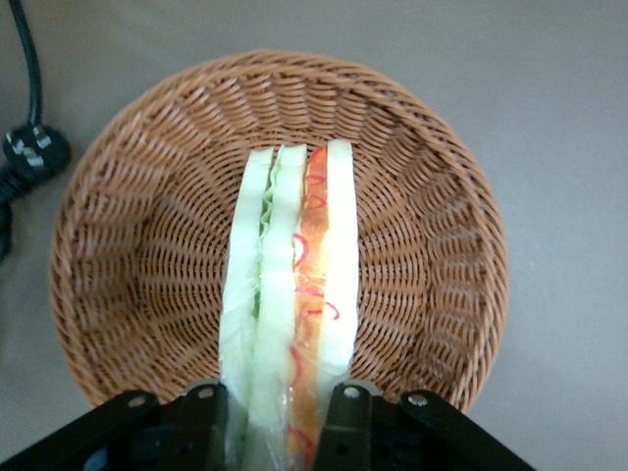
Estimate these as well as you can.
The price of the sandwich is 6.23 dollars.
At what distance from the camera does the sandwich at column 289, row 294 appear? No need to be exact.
13 cm
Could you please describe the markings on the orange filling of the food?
The orange filling has red, squiggly lines on it.
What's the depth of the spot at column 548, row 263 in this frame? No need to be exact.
30 cm
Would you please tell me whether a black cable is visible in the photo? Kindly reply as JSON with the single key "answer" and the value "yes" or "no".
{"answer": "yes"}
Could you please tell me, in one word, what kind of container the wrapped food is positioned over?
Basket
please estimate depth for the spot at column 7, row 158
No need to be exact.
26 cm
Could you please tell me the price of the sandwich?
The price of the sandwich is 6.23 dollars.
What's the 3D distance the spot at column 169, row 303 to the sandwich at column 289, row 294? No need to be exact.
18 cm
